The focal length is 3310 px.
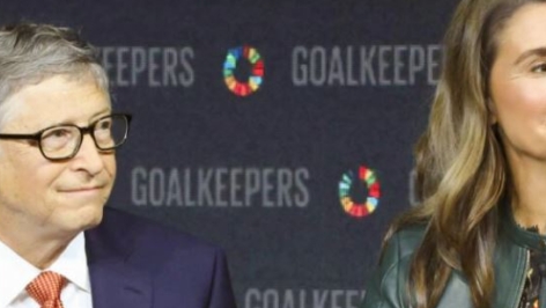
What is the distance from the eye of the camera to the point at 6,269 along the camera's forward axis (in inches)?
229

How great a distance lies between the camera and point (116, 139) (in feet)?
25.5

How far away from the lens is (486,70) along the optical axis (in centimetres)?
576

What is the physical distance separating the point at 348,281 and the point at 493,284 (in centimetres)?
261

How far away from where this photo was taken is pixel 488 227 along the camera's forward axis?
5.78 metres

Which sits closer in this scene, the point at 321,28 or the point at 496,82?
the point at 496,82

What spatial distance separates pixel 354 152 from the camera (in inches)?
321

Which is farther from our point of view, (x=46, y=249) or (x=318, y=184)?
(x=318, y=184)

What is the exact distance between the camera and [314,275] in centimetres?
829

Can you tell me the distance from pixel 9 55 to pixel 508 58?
0.85 m

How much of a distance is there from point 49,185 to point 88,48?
26 centimetres

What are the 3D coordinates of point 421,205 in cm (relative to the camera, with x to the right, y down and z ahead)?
(27, 9, 597)

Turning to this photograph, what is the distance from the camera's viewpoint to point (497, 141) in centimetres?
588

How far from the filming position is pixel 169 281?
594 centimetres

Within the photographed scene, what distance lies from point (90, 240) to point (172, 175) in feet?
7.88

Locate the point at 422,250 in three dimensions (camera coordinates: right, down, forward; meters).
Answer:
(0.26, 0.17, 5.83)

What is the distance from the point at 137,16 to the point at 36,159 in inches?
109

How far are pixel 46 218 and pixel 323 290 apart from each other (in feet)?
8.77

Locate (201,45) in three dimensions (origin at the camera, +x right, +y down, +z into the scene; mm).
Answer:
(-179, -272, 8327)

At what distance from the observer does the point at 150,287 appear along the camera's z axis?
19.4ft

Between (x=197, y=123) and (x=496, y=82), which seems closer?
(x=496, y=82)
